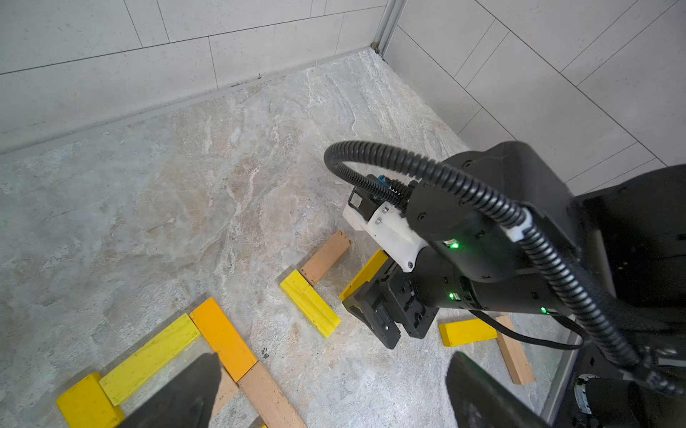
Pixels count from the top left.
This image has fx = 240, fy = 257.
Actual length of the orange block seen at column 208, row 317, please.
1. 45 mm 2. 87 mm 3. 23 mm 4. 12 mm
2. 87 mm

